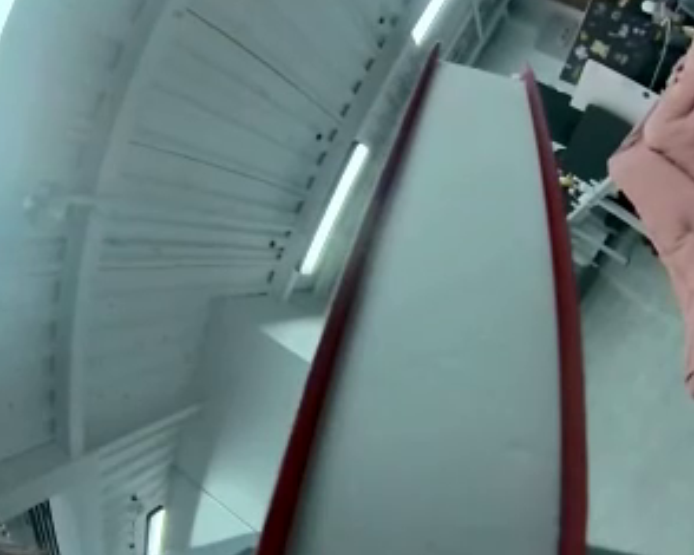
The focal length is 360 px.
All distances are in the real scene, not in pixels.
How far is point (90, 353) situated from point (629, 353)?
3.35 metres

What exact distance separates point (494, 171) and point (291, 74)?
8.680ft

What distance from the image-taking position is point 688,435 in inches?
34.78

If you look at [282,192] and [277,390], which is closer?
[277,390]

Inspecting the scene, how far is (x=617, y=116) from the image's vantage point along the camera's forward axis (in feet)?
3.47

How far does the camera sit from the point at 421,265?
3.97 inches

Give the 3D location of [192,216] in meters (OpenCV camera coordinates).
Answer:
(-0.974, -0.406, 2.248)

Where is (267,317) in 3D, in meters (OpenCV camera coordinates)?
(-0.638, 0.310, 2.854)

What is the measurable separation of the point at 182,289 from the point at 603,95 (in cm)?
255.4

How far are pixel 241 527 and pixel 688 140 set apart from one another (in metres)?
3.83

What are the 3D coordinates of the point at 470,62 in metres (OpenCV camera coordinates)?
(1.404, -2.684, 4.019)

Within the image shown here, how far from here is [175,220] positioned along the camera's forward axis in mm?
2158

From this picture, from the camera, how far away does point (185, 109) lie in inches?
73.00

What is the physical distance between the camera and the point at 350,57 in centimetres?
274.2

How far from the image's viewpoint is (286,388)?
8.147 feet

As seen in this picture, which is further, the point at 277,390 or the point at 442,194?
the point at 277,390

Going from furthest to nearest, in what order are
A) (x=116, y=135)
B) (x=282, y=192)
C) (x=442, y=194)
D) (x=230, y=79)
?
(x=282, y=192), (x=230, y=79), (x=116, y=135), (x=442, y=194)

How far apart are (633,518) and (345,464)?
1573 millimetres

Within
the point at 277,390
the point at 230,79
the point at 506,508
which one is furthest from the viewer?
the point at 277,390

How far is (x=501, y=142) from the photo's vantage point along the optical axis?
12.2cm

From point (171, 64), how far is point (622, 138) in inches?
79.14

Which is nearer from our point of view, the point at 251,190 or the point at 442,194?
the point at 442,194

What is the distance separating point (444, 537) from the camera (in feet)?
0.20
